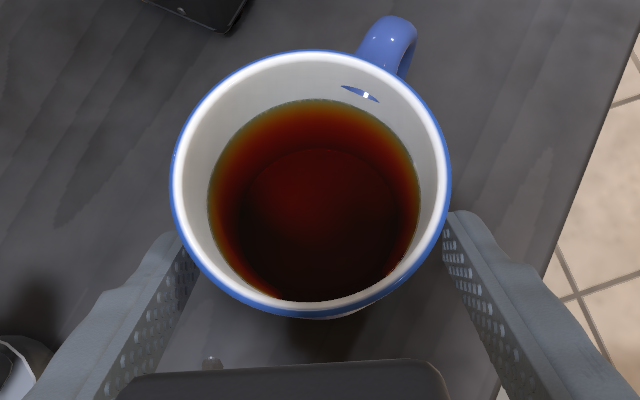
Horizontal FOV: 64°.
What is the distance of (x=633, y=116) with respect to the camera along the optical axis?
98.4 centimetres

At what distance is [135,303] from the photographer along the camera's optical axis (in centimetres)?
12.4

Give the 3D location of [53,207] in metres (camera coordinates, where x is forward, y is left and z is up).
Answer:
(0.243, 0.128, -0.004)

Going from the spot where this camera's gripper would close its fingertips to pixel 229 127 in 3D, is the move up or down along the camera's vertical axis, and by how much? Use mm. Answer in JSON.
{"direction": "up", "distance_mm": 38}

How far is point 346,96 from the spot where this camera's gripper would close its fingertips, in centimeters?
5.0

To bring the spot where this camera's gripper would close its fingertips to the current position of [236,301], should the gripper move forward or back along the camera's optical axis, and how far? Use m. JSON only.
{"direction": "forward", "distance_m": 0.061}

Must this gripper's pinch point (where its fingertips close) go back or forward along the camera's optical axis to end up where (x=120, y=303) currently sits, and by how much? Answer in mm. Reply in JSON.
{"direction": "back", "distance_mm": 45}

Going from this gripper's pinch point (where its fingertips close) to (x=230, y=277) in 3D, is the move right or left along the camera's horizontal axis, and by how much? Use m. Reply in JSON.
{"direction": "left", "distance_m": 0.024}

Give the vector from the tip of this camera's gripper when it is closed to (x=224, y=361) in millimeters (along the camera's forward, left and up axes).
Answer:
(54, 41, -56)

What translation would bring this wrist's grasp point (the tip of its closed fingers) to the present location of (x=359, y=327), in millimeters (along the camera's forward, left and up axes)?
(56, -18, -42)

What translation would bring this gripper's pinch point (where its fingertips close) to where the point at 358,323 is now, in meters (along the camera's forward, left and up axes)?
(0.057, -0.018, -0.040)

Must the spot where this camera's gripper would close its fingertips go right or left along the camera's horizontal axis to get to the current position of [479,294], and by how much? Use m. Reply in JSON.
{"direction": "right", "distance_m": 0.040}

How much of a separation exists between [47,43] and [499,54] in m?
0.23

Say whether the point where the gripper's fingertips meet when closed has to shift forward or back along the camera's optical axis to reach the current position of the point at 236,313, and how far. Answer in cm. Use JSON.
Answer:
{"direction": "forward", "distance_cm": 5.9}

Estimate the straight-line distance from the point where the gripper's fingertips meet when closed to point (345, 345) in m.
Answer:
0.07

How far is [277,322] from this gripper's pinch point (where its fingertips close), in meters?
0.07

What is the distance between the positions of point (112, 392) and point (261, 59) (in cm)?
9.8

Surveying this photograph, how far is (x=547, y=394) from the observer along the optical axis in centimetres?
8.7

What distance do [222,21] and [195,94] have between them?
3.8 centimetres

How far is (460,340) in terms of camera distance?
8.71 inches
